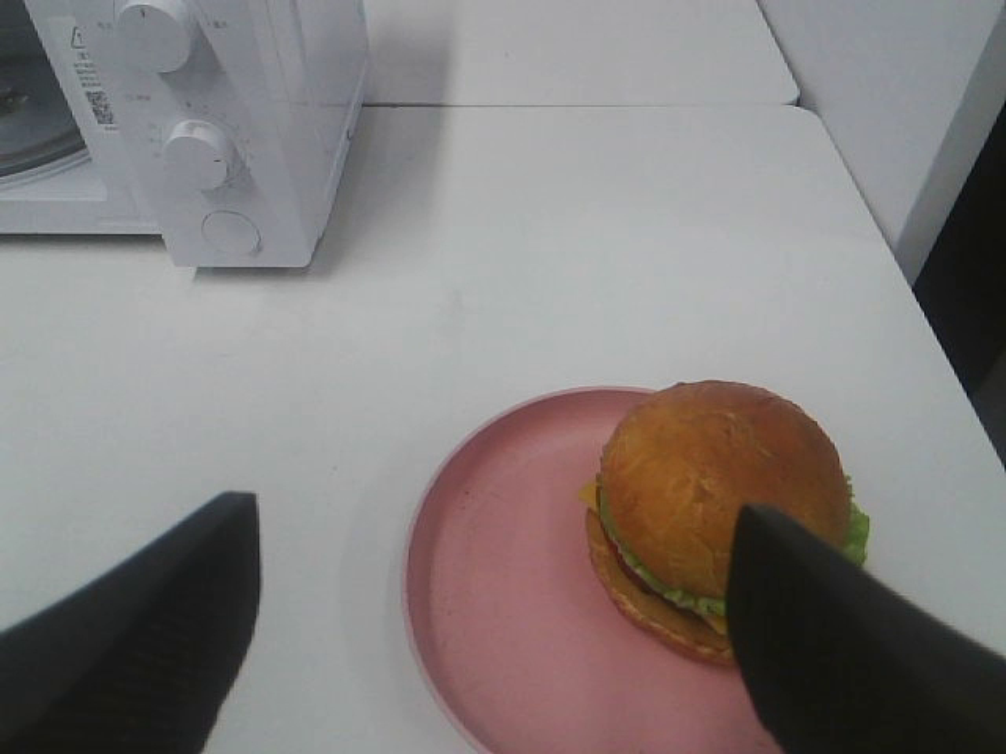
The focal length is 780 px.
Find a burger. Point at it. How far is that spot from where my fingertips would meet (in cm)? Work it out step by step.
Where the fingertips would meet: at (505, 550), depth ~ 12.0 cm
Burger: at (715, 489), depth ~ 29.9 cm
Ahead = object depth - fingertip depth = 29.9 - 12.0 = 17.9 cm
Right of the fingertips ~ 8.0 cm
Down from the fingertips ~ 2.3 cm
Total distance = sqrt(ahead**2 + right**2 + down**2) = sqrt(17.9**2 + 8.0**2 + 2.3**2) = 19.7 cm
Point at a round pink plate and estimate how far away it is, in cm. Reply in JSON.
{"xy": [503, 583], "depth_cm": 37.3}
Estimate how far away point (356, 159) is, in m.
0.648
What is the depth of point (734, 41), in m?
0.778
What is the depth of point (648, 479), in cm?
31.2
